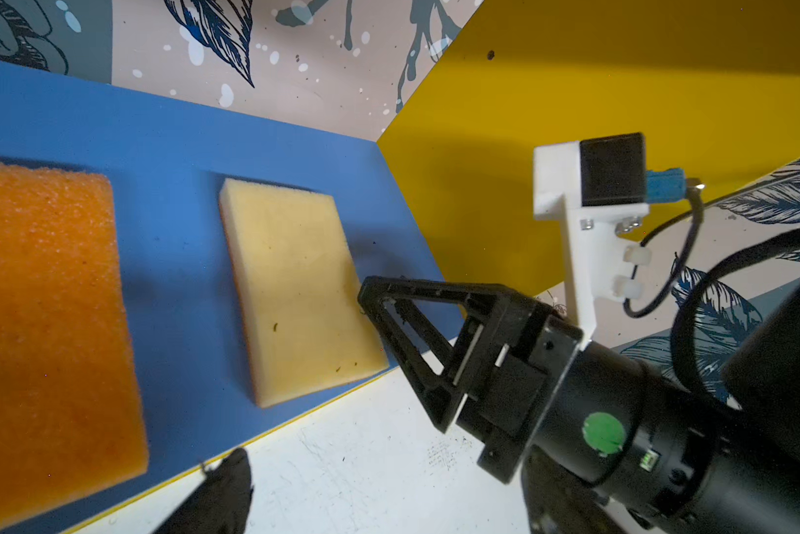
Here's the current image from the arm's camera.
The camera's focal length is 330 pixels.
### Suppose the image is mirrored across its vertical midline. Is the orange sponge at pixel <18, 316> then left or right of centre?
Right.

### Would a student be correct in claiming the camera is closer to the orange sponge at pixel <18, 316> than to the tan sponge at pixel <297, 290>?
Yes.

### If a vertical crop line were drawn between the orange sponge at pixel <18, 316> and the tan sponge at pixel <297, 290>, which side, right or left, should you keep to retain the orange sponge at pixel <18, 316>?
Left.

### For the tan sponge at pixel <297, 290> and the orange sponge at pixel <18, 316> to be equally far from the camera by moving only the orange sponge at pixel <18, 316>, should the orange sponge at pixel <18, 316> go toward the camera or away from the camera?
Away from the camera.

